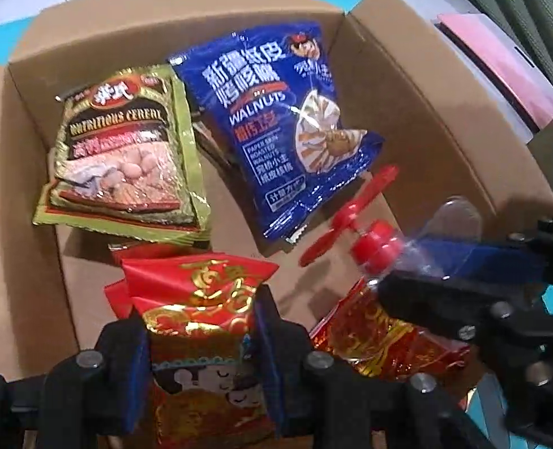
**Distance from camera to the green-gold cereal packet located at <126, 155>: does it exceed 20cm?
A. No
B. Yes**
A. No

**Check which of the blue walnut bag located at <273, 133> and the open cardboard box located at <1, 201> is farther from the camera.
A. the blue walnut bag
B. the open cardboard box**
A. the blue walnut bag

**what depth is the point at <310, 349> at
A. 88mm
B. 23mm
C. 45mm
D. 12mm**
A. 88mm

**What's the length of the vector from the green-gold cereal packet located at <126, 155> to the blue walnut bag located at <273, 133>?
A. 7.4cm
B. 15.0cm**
A. 7.4cm

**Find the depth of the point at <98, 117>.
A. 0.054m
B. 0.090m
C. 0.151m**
C. 0.151m

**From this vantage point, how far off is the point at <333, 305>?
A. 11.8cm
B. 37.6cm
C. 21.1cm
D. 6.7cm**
C. 21.1cm

